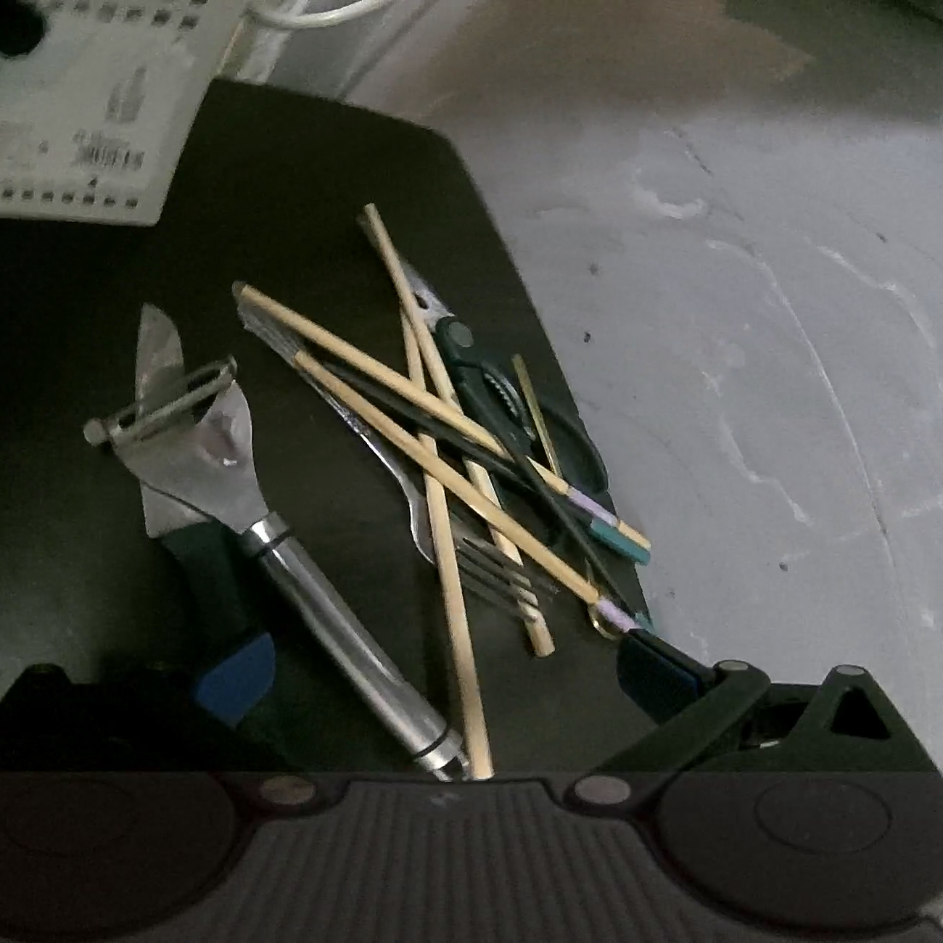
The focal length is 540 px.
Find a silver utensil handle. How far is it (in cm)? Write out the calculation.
Pixel: (416, 725)
Endpoints: (335, 663), (369, 635)
Size in the image = √((369 - 335)² + (663 - 635)²) = 44 px
Actual size ≈ 1.4 cm
Distance = focal length · actual size / size in the image = 540 · 1.4 / 44 = 17.2 cm
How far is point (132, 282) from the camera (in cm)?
17.4
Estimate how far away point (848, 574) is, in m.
0.195
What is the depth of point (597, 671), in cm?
24.3
